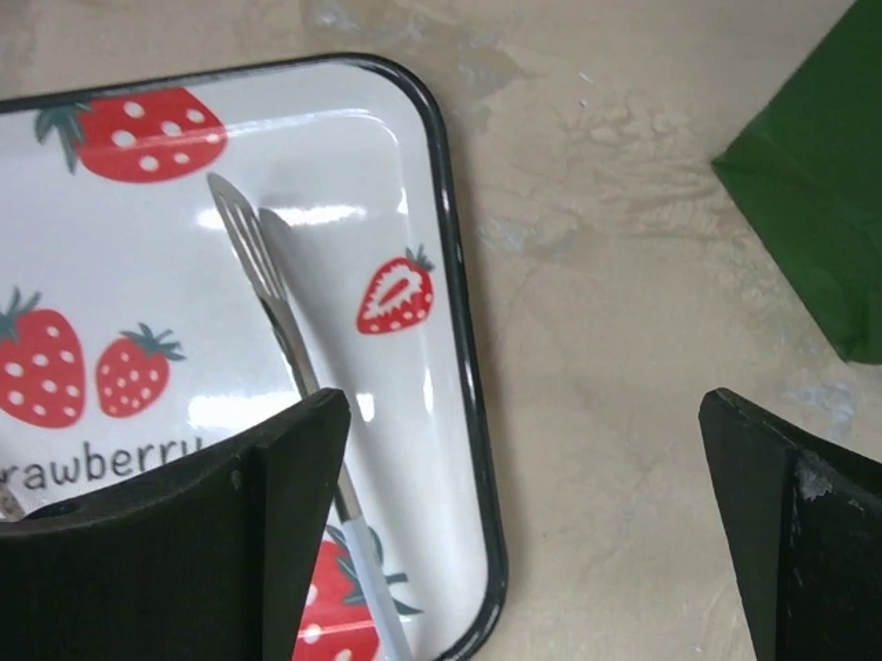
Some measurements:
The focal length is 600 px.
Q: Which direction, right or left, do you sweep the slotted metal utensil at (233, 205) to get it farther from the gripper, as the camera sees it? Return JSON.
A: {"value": "left"}
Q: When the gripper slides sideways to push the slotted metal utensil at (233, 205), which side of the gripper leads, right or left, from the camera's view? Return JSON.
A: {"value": "left"}
